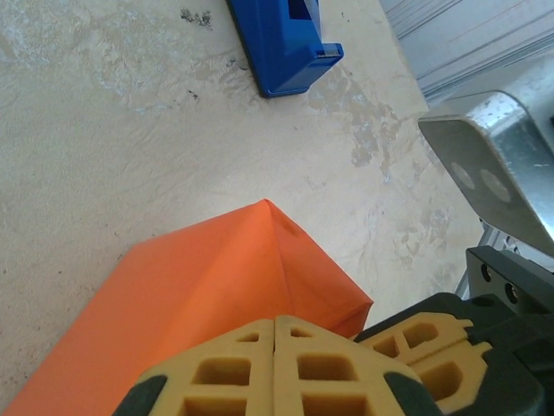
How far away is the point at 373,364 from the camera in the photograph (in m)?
0.07

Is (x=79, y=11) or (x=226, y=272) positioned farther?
(x=79, y=11)

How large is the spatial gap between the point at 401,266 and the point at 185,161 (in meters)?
0.28

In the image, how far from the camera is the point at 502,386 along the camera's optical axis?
8.0 centimetres

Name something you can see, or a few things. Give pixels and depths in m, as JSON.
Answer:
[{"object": "paper", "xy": [212, 288], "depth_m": 0.109}]

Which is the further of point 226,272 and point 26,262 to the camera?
point 26,262

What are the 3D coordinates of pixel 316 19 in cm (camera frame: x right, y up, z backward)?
(3.6, 16.8, -30.8)

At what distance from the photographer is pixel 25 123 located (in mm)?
208

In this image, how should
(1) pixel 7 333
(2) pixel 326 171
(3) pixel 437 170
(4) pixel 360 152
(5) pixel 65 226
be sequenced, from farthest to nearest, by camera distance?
(3) pixel 437 170 > (4) pixel 360 152 > (2) pixel 326 171 > (5) pixel 65 226 > (1) pixel 7 333

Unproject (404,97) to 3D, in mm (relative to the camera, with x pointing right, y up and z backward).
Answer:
(179, 156, -491)

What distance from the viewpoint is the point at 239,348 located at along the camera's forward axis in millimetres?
74

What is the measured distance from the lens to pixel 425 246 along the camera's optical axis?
45.8 cm

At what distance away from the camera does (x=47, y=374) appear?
169 millimetres

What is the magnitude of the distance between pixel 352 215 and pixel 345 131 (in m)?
0.10

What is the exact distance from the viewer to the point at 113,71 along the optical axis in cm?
24.6

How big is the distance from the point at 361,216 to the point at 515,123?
0.32 metres

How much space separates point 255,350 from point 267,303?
0.04 metres

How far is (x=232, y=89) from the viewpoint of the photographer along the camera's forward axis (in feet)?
1.01
